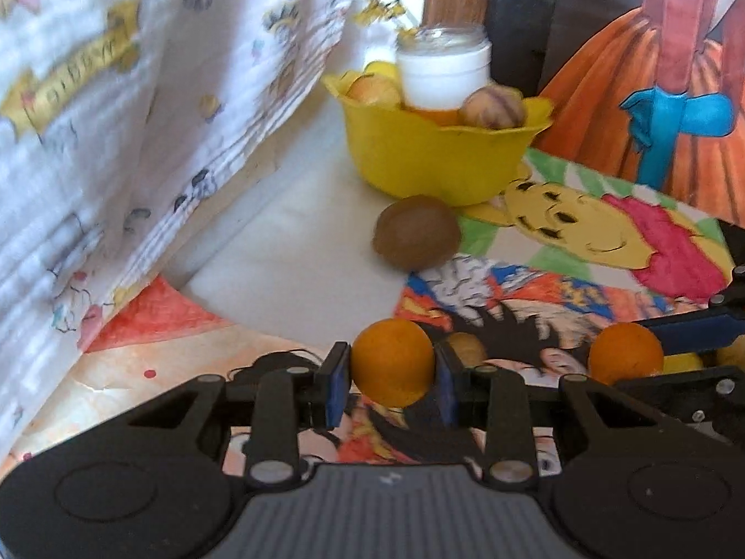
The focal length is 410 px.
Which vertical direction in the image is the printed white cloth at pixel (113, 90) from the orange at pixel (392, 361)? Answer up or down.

up

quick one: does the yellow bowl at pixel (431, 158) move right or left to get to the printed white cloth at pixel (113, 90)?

left

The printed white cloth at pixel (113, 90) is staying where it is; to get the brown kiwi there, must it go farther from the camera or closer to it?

closer

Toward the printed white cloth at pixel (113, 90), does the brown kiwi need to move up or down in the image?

up

